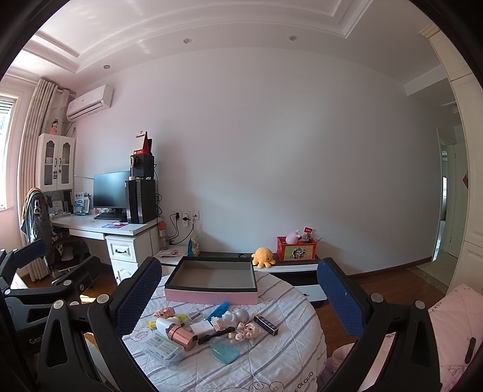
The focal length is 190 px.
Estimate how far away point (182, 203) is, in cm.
170.3
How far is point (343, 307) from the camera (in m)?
0.077
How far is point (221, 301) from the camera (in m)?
0.496
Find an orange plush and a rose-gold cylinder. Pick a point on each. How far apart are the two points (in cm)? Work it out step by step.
Orange plush: pixel (264, 256), depth ≈ 142.5 cm
Rose-gold cylinder: pixel (180, 335), depth ≈ 31.4 cm
Gap across the image ≈ 35.1 cm
Depth gap = 142.5 - 31.4 = 111.1 cm
Total distance = sqrt(gap across the image^2 + depth gap^2) = sqrt(35.1^2 + 111.1^2) = 116.5 cm
